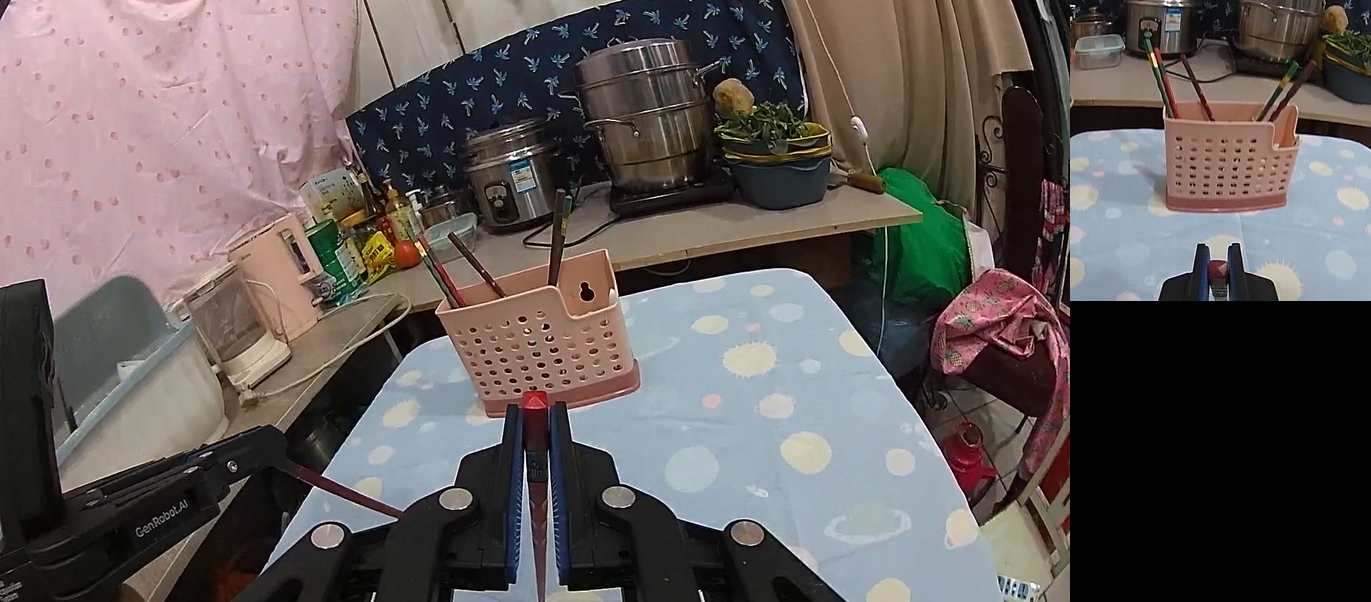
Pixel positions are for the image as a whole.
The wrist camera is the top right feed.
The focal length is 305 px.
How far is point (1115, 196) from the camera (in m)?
0.45
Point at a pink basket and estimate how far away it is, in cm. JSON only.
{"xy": [1230, 158], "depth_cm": 39.9}
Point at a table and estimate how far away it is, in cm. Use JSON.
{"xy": [1128, 227], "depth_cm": 40.5}
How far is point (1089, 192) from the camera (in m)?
0.46
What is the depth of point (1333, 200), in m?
0.49
